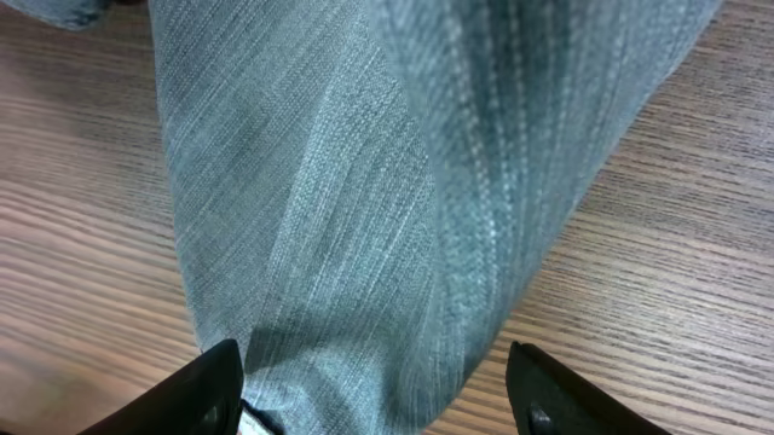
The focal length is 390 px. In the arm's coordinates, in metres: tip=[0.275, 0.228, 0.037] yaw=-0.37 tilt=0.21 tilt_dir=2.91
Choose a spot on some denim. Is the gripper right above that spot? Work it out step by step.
Denim: pixel (393, 131)
Spot straight below the gripper: (412, 253)
Gap right in the image ≈ -0.005 m
Gap up in the image ≈ 0.048 m
Image right, in the arm's axes = (cos(yaw), sin(yaw)) = (cos(-0.37), sin(-0.37)) = (0.932, -0.362)
Image up, in the arm's axes = (-sin(yaw), cos(yaw)) = (0.362, 0.932)
Move = gap right · image right + gap up · image up = -0.005 · (0.932, -0.362) + 0.048 · (0.362, 0.932) = (0.013, 0.047) m
New position = tip + move = (0.275, 0.228) + (0.013, 0.047) = (0.288, 0.275) m
Distance to move = √(0.013² + 0.047²) = 0.049 m
Lined up (within 0.02 m)? 0.049 ≥ 0.02, so no
